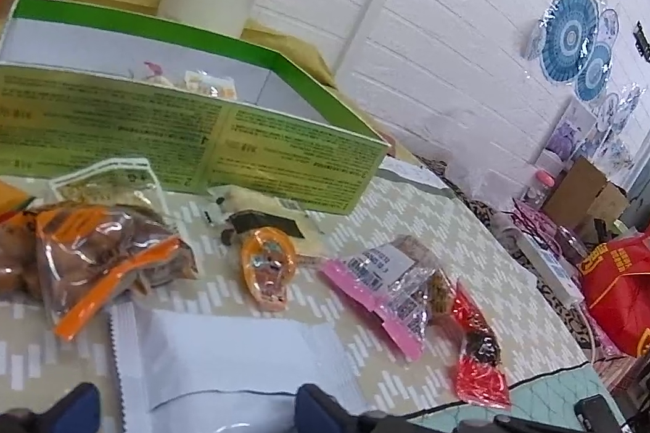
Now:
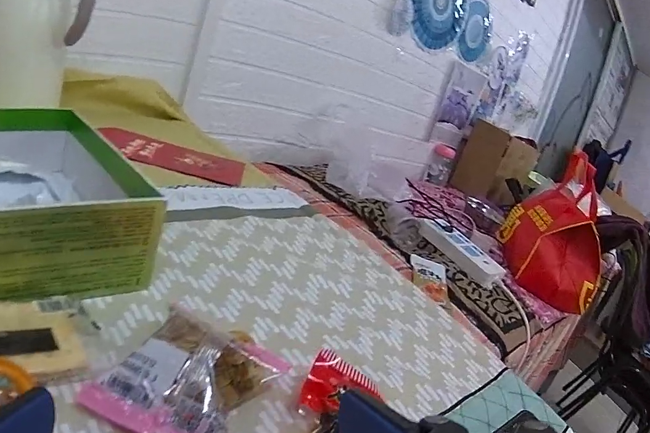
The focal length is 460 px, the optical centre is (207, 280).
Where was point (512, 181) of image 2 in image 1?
[600, 222]
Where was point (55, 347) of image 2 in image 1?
[301, 236]
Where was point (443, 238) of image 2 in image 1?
[537, 253]
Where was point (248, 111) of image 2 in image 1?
[388, 96]
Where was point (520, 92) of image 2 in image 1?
[622, 141]
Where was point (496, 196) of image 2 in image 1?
[582, 232]
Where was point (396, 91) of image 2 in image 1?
[516, 111]
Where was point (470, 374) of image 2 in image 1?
[564, 356]
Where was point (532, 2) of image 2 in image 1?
[649, 59]
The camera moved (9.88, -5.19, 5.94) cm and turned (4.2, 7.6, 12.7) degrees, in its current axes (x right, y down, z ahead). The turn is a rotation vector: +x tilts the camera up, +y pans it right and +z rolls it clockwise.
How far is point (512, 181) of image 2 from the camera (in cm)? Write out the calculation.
Match in image 1: (600, 222)
Lens distortion: too large to triangulate
Depth ≈ 118.8 cm
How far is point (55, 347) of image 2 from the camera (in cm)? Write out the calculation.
Match in image 1: (301, 236)
Lens distortion: too large to triangulate
Depth ≈ 23.9 cm
